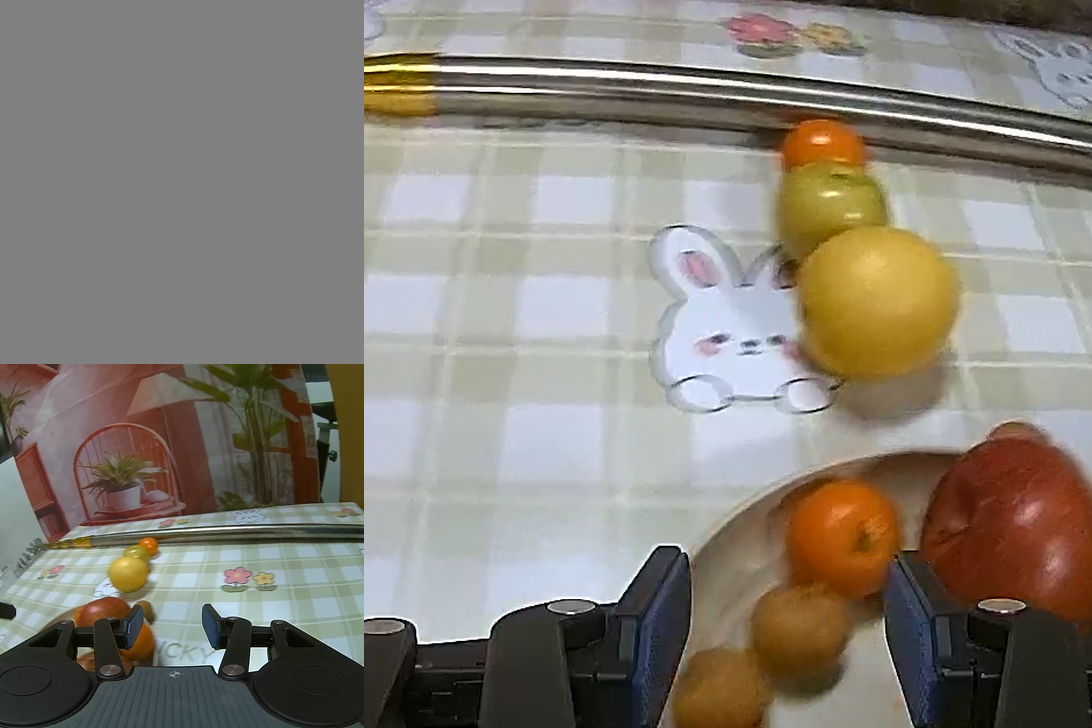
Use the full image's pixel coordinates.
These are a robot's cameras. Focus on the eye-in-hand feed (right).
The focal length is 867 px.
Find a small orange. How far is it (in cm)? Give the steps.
Position in the image: (821, 144)
Opposite edges: (781, 146), (862, 140)
Apparent span = sqrt((862 - 781)**2 + (146 - 140)**2) = 81 px
Physical span ~ 3.5 cm
Depth = focal length * physical span / apparent span = 867 * 3.5 / 81 = 37.5 cm
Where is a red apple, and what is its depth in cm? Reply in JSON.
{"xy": [1013, 530], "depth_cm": 22.1}
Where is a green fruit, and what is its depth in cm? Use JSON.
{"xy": [831, 200], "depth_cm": 32.6}
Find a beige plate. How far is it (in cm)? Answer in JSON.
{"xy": [724, 548], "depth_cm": 24.3}
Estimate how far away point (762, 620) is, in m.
0.227
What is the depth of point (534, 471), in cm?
27.5
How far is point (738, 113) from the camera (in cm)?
39.4
